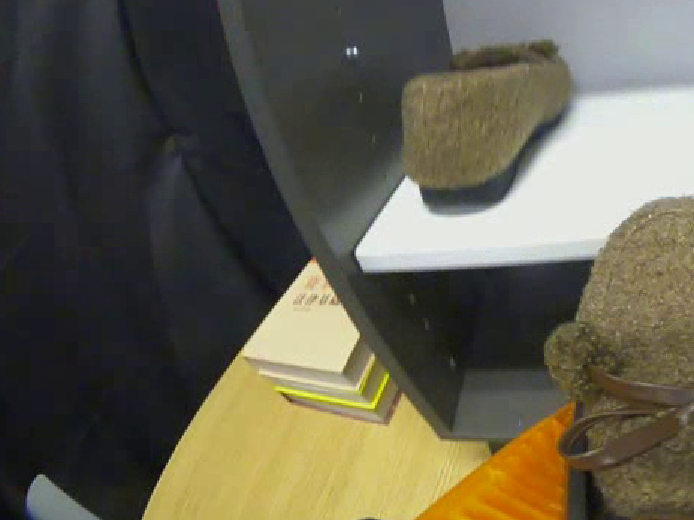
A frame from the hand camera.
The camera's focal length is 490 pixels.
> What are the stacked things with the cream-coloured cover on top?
They are books.
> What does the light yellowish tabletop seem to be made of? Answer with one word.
Wood
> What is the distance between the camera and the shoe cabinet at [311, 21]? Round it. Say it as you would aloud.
Twenty-six centimetres
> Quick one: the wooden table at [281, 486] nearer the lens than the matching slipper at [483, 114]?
No
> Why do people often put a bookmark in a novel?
They use it to find the page where they stopped reading.
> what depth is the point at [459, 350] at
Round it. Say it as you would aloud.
Forty-three centimetres
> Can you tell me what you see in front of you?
I see a dark shelving unit with a white shelf, fuzzy brown footwear, an orange item, and a stack of books on a light wooden surface, with dark fabric to the left.
